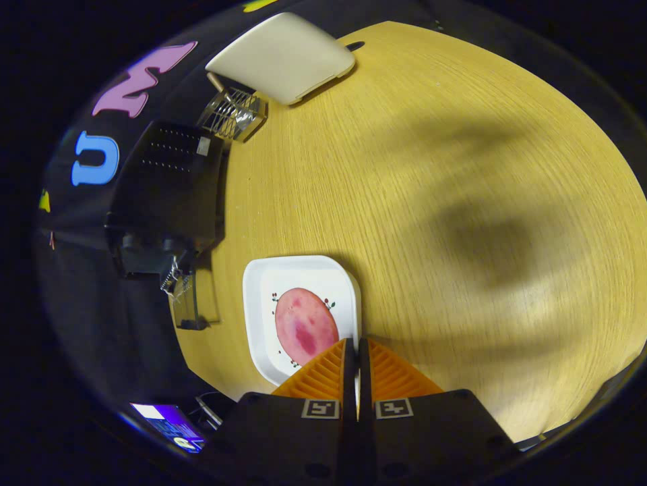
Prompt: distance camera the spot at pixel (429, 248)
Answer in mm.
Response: 133 millimetres

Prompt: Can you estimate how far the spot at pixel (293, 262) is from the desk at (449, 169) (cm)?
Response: 15.0 centimetres

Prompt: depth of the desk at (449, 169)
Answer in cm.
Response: 12.7 centimetres

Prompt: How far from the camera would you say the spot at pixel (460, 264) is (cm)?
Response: 11.9 centimetres

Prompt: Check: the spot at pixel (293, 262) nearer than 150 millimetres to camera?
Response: No

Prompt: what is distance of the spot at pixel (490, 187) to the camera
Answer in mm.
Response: 107 millimetres

